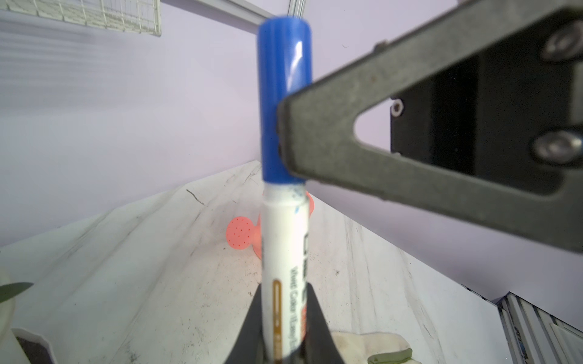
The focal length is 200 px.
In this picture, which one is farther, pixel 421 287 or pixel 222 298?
pixel 421 287

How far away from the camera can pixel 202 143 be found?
516mm

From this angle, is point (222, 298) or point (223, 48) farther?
point (223, 48)

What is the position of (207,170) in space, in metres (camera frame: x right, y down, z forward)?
(-0.216, -0.022, 0.563)

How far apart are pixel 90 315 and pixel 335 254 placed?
0.404m

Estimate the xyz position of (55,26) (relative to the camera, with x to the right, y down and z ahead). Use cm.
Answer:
(-29.4, -18.3, 26.0)

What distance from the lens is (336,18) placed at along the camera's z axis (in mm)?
524

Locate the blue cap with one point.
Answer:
[284, 94]

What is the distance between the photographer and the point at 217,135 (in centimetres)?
54.1

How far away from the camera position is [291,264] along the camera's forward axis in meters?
0.055

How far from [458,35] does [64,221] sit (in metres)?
0.525

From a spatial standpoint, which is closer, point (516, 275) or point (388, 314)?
point (388, 314)

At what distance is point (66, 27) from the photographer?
0.876 feet

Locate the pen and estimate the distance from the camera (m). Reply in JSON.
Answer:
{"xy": [285, 252], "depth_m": 0.055}

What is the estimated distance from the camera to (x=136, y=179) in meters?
0.420

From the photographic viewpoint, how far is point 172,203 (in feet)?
1.490

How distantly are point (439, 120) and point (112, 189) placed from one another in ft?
1.643

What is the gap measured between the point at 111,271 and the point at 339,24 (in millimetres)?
677

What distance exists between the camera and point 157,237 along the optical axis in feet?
1.232
